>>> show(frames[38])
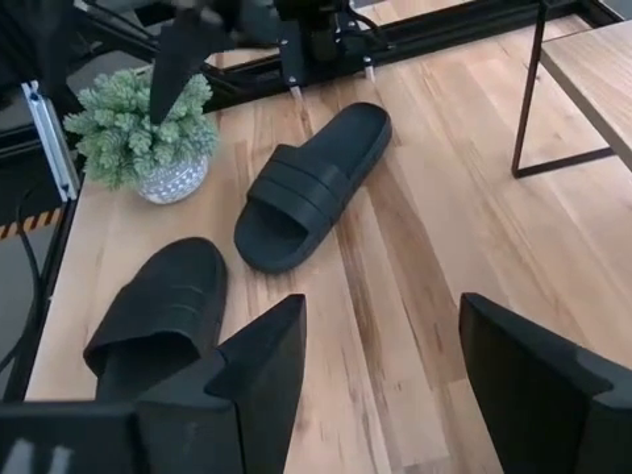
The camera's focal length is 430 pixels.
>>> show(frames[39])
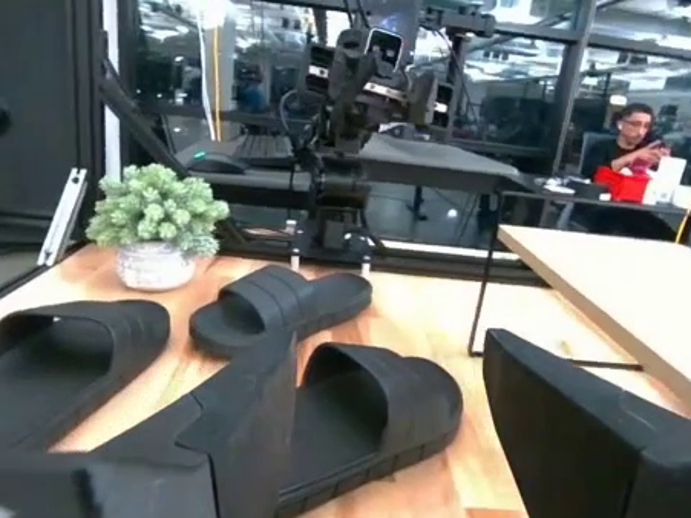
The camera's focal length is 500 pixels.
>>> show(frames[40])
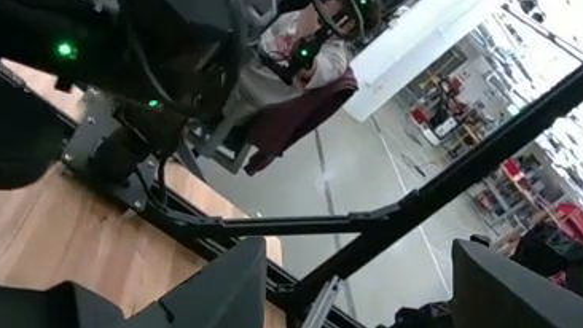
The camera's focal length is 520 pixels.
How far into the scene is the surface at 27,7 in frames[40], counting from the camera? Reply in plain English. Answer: About 12.3in from the camera.
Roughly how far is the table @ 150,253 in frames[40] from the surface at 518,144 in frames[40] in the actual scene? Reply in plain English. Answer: That's roughly 20.6in.
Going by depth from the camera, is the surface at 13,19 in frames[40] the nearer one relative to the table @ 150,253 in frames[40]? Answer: yes
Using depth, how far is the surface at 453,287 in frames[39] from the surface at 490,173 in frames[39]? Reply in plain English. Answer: It comes to 17.8in.
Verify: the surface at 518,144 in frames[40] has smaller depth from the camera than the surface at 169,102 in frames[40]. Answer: no
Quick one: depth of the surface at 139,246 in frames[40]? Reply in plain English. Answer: The camera is 27.2in from the surface at 139,246 in frames[40].
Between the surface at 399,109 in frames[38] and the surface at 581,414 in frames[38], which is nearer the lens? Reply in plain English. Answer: That's the surface at 581,414 in frames[38].
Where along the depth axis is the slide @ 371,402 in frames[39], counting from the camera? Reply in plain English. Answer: Maybe 14.8in.
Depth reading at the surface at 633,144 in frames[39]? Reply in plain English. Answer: It's about 132.0in away.
